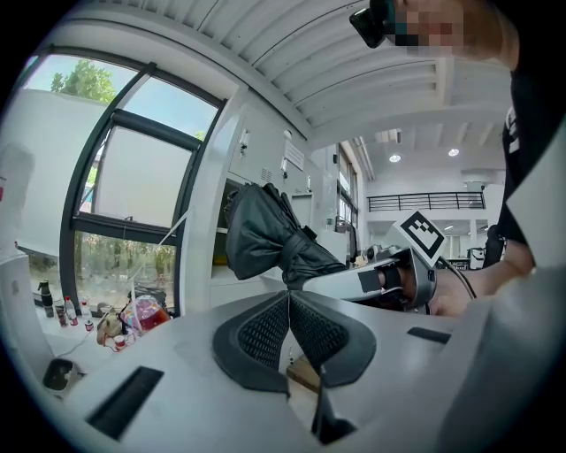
How far from the camera would you say the umbrella at (270, 234) is in cm? around 16.7 cm
how far away is the surface at (178, 184) from the camera in this shot
Answer in cm. around 93.2 cm
What's the depth of the surface at (171, 226) in this frame in cm? around 89.0 cm
closest to cam between the surface at (174, 144) and the surface at (318, 105)? the surface at (174, 144)
depth of the surface at (393, 204)
Answer in cm. around 514.3 cm
what depth is the surface at (240, 138) at
Answer in cm. around 55.8 cm
quick q: the surface at (183, 212) under 200 cm from the cam? Answer yes or no. yes
Estimate the distance that separates the surface at (174, 144) and the surface at (318, 105). Answer in cm. around 176.0 cm
